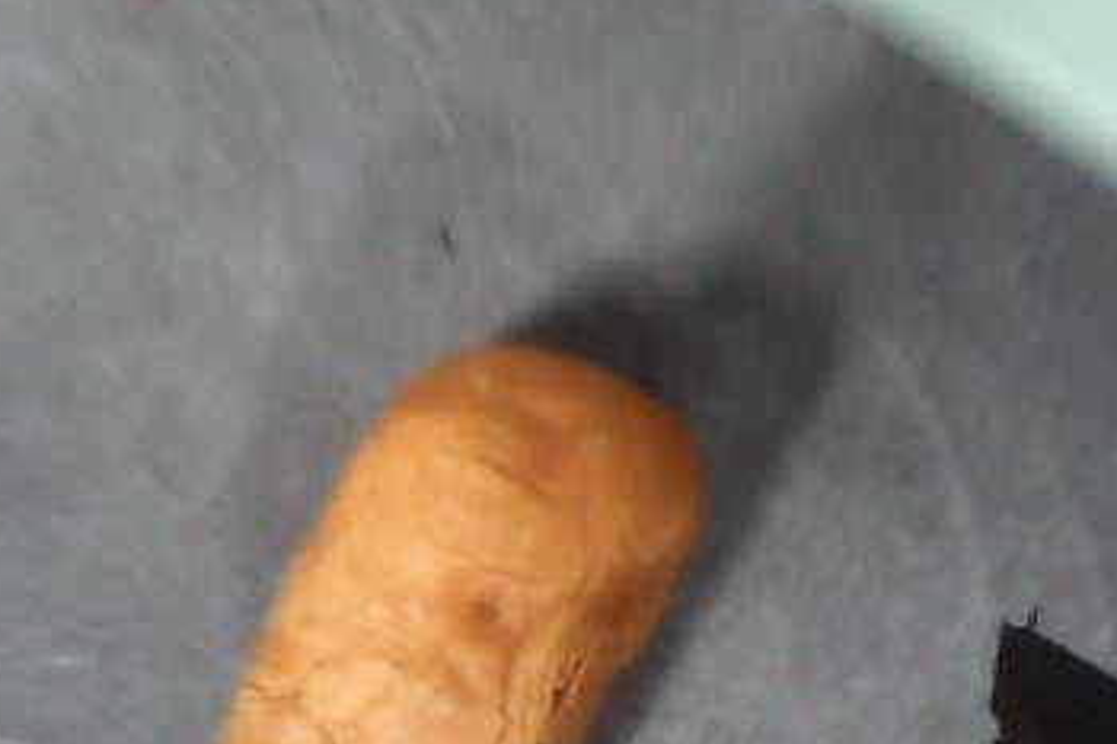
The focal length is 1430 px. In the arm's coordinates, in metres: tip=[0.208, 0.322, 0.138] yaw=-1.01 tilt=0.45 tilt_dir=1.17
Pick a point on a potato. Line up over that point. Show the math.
Potato: at (461, 678)
Where the gripper would land: (622, 563)
Gap right in the picture ~ -0.020 m
Gap up in the picture ~ -0.016 m
Picture right, in the arm's axes = (cos(yaw), sin(yaw)) = (cos(-1.01), sin(-1.01)) = (0.532, -0.847)
Picture up, in the arm's axes = (-sin(yaw), cos(yaw)) = (0.847, 0.532)
Move = gap right * picture right + gap up * picture up = -0.020 * (0.532, -0.847) + (-0.016) * (0.847, 0.532) = (-0.024, 0.008) m
Target = tip + move = (0.208, 0.322) + (-0.024, 0.008) = (0.184, 0.330) m
Length of the move = sqrt((-0.024)**2 + 0.008**2) = 0.025 m
Lined up to begin with (within 0.02 m)? 0.025 >= 0.02, so no
